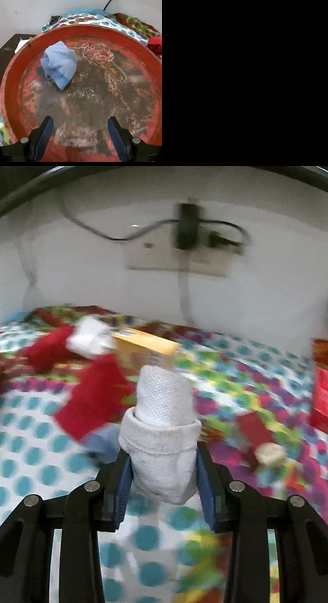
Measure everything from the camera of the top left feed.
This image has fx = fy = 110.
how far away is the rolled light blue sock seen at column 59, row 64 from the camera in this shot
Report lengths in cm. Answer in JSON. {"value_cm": 16.6}
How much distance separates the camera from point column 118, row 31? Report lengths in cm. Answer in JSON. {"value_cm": 26.3}
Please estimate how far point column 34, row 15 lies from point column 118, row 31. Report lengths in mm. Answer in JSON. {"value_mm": 425}
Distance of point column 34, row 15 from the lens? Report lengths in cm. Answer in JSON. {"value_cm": 45.4}
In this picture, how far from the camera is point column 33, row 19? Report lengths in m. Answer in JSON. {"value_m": 0.473}
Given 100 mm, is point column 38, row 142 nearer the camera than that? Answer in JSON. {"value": true}
